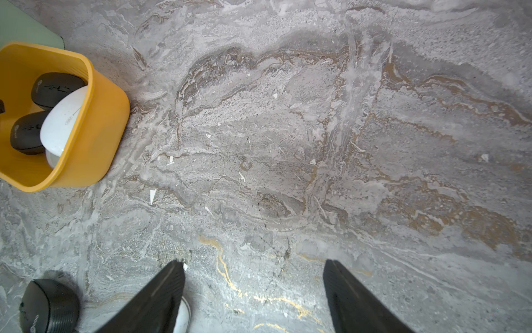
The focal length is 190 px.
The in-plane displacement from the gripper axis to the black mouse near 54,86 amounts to 31 cm to the left and 6 cm up.
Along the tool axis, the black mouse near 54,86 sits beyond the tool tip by 24 cm.
